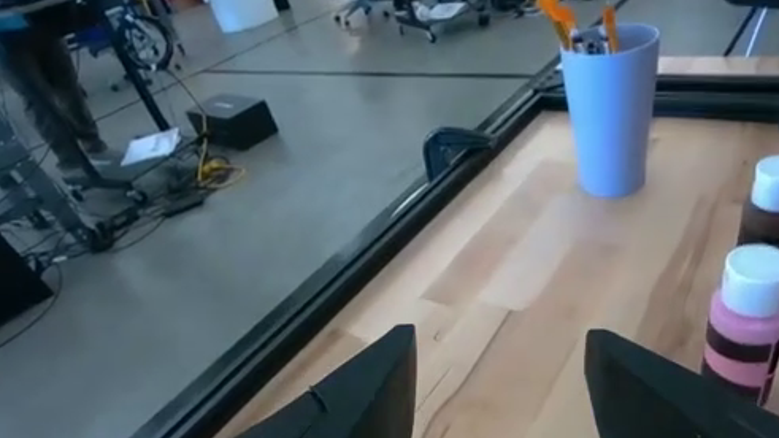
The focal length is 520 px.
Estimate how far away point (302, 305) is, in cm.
39.8
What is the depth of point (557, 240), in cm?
42.6
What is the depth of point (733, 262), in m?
0.227
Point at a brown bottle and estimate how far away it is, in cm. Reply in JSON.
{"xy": [776, 208], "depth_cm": 27.9}
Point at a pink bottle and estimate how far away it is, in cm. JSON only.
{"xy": [748, 318], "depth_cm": 22.9}
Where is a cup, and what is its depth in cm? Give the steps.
Pixel: (606, 78)
Edges: (568, 111), (652, 111)
Apparent size = 652 − 568 = 84 px
Real size ≈ 6.7 cm
Depth = focal length × real size ÷ apparent size = 520 × 6.7 ÷ 84 = 41.5 cm
